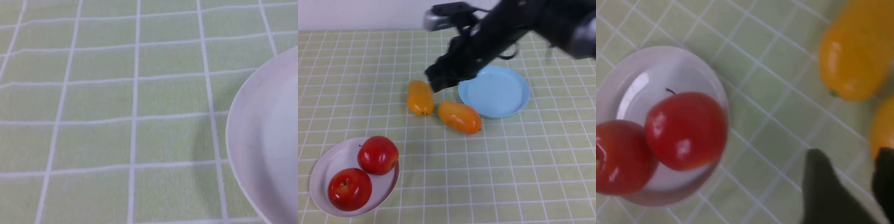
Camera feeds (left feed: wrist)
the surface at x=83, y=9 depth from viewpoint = 0.425 metres
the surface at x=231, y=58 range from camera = 0.356 metres
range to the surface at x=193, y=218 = 0.260 metres
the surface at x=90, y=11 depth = 0.420 metres
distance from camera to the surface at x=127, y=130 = 0.313 metres
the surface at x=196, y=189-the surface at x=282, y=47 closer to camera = the surface at x=196, y=189
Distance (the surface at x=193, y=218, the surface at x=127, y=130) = 0.077 metres
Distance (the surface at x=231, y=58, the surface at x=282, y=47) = 0.038 metres
